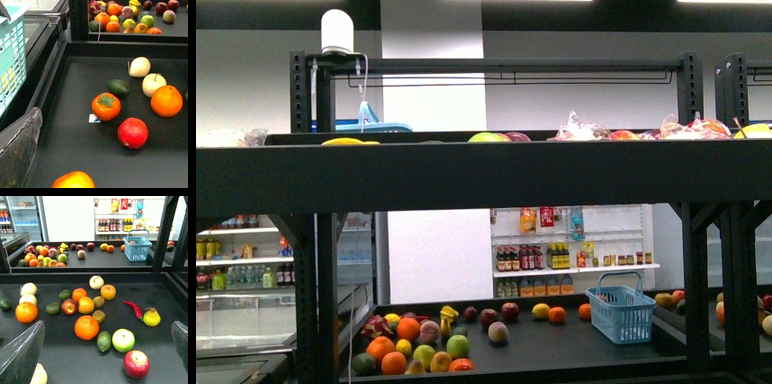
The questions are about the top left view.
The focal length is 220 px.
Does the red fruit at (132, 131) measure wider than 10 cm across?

no

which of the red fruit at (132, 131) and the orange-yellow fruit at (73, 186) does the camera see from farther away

the red fruit

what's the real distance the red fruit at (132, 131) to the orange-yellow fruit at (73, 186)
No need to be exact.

approximately 20 cm

